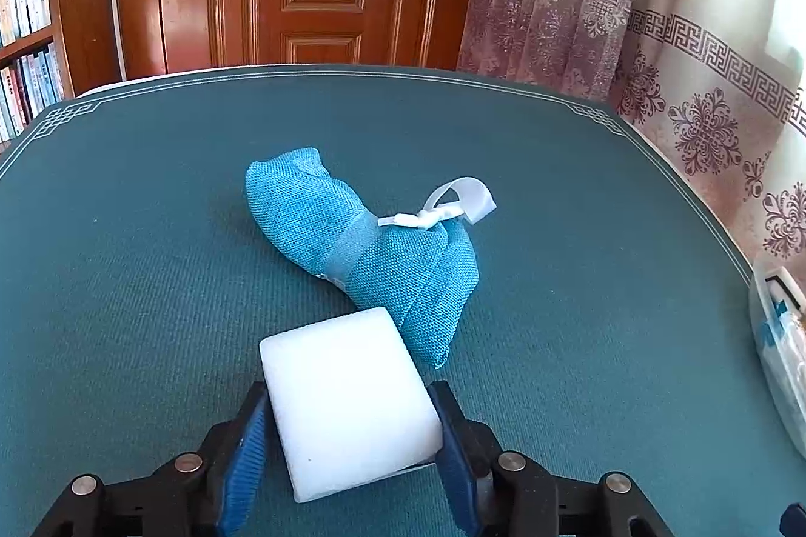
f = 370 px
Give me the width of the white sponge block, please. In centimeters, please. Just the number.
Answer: 4.3
